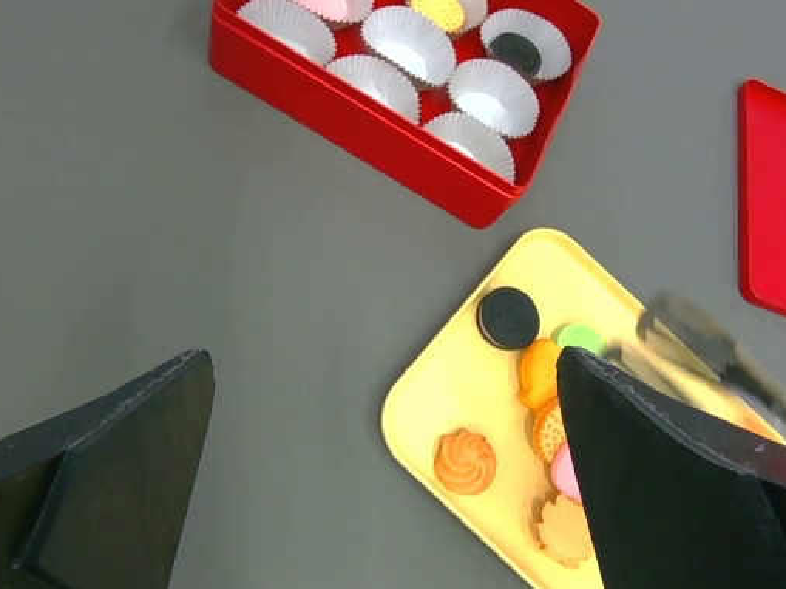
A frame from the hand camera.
Q: Would a person carrying the red box at pixel (246,56) over to the orange swirl have to move it toward the right or the left side of the photo? Format: JSON
A: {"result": "right"}
Q: Determine whether the paper cup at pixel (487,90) lies to the left or right of the gripper fingers in image coordinates. Format: JSON
A: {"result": "right"}
Q: Up or down: where is the red box at pixel (246,56) in the image relative to the orange swirl? Format: JSON
A: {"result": "up"}
Q: To get to the orange swirl, what vertical direction in the photo does the paper cup need to move in? Format: JSON
A: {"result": "down"}
Q: Is 0.1 meters of forward travel too little to carry the fingertips to the point where they line up with the red box at pixel (246,56)? Format: JSON
A: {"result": true}
